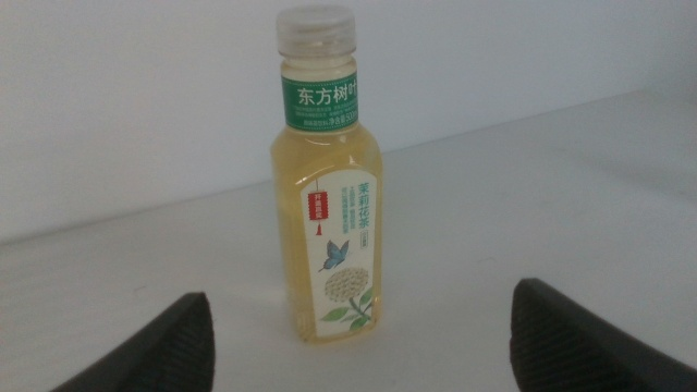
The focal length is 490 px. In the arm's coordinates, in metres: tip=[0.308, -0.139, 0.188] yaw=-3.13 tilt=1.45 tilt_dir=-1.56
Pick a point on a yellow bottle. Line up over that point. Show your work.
Yellow bottle: pixel (328, 207)
Spot straight below the gripper: below the image
Gap right in the image: about -0.014 m
Gap up in the image: about 0.151 m
Image right, in the arm's axes = (cos(yaw), sin(yaw)) = (cos(-3.13), sin(-3.13)) = (-1.000, -0.012)
Image up, in the arm's axes = (-sin(yaw), cos(yaw)) = (0.012, -1.000)
Move = gap right * image right + gap up * image up = -0.014 * (-1.000, -0.012) + 0.151 * (0.012, -1.000) = (0.016, -0.151) m
Target = tip + move = (0.308, -0.139) + (0.016, -0.151) = (0.324, -0.290) m
Distance to move = sqrt(0.016^2 + (-0.151)^2) = 0.152 m
Lined up to begin with (within 0.02 m)? 0.152 >= 0.02, so no
